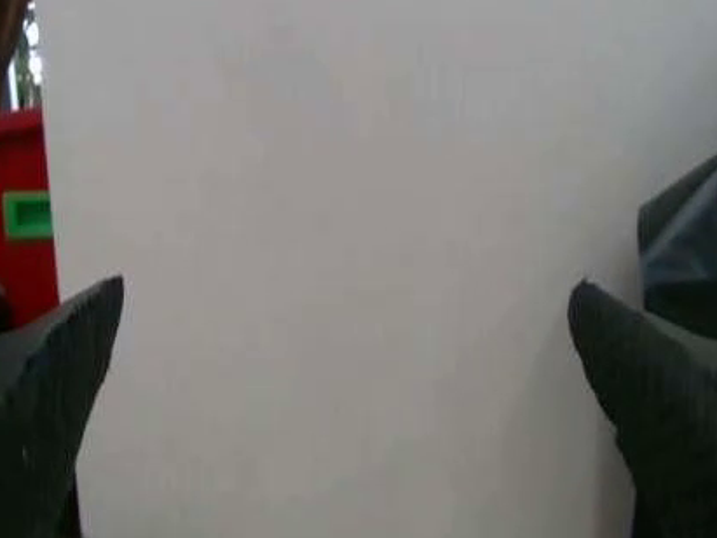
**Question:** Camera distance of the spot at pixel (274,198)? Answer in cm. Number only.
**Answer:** 45.4

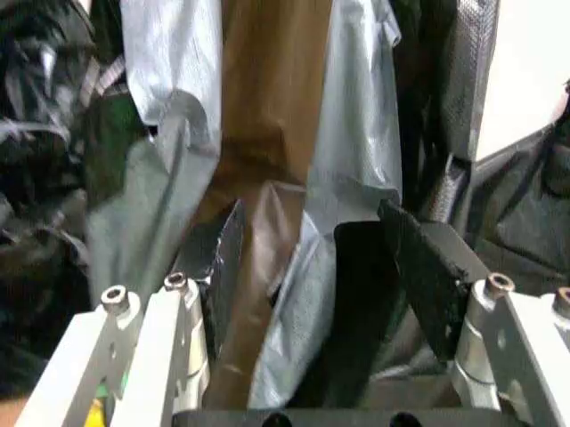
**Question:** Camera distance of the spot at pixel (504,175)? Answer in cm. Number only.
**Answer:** 31.3

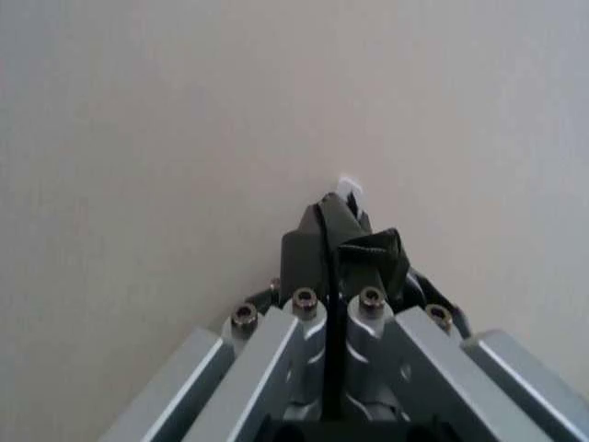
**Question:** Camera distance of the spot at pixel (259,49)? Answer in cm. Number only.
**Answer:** 36.6

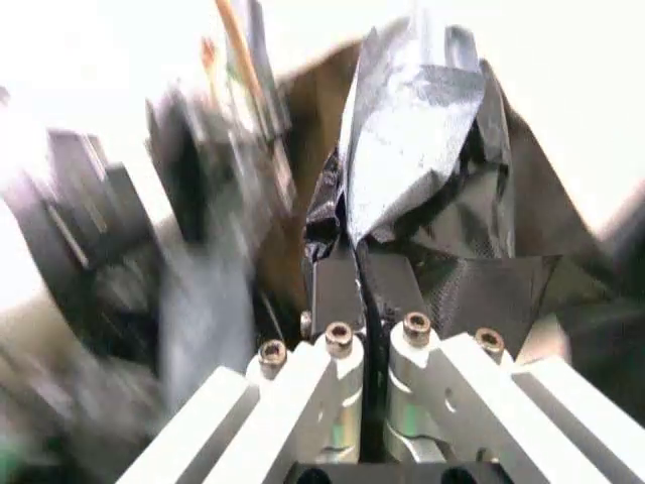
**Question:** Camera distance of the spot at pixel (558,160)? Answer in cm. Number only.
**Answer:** 36.3

